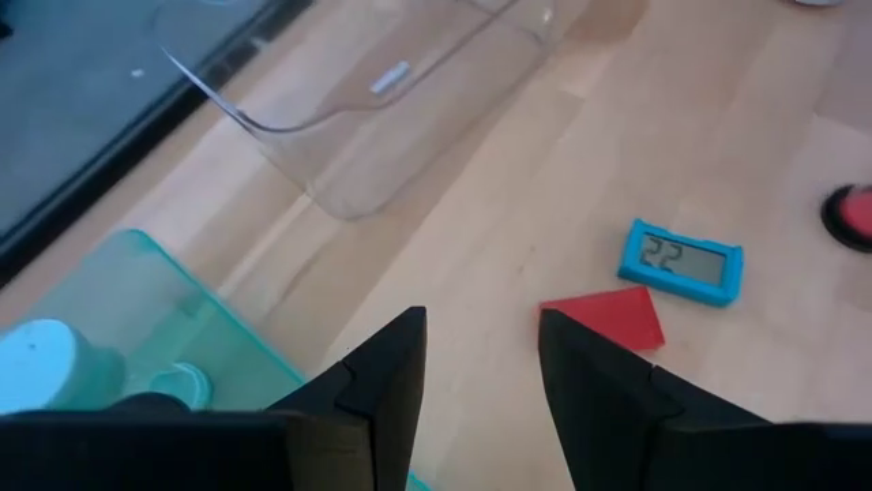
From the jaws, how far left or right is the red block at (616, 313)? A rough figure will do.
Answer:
right: 9 cm
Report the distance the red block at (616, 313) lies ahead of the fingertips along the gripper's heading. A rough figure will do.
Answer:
12 cm
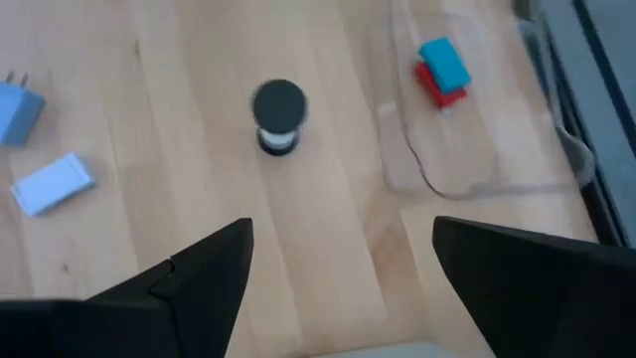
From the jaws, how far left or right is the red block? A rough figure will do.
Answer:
right: 14 cm
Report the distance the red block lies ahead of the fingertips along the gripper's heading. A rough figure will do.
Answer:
29 cm
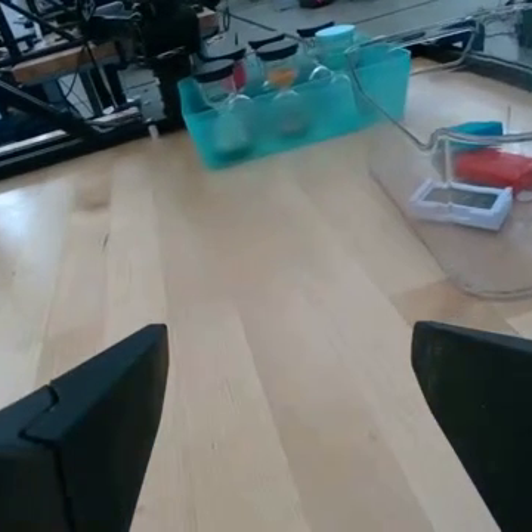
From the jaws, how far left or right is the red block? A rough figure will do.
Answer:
right: 17 cm
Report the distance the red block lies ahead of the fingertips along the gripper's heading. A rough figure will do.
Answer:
28 cm
